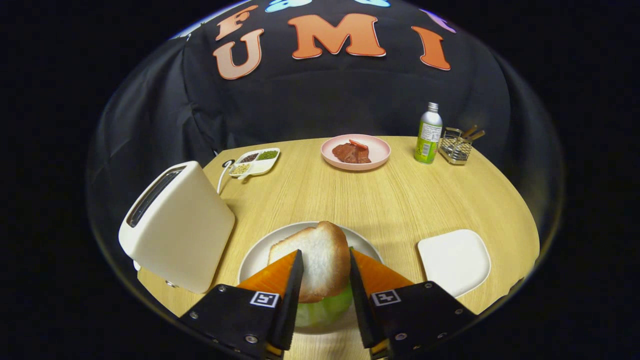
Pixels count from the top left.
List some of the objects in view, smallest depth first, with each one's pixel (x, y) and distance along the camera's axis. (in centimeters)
- white round plate: [256, 259]; 20.4 cm
- green bottle: [431, 125]; 32.6 cm
- metal wire basket: [456, 149]; 36.5 cm
- brown meat slice: [362, 154]; 44.6 cm
- brown meat slice: [346, 152]; 44.7 cm
- white divided tray: [256, 167]; 46.1 cm
- pink plate: [379, 153]; 46.9 cm

